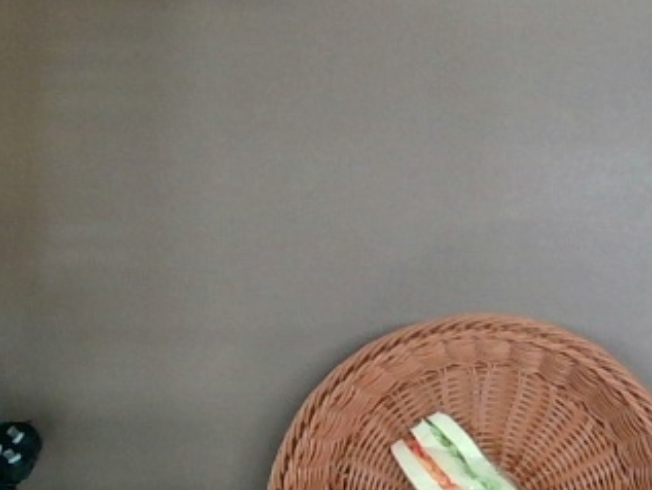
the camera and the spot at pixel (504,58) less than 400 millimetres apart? No.
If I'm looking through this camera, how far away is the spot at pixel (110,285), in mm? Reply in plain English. That's 616 millimetres.
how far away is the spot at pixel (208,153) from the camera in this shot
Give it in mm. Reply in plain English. 609 millimetres.
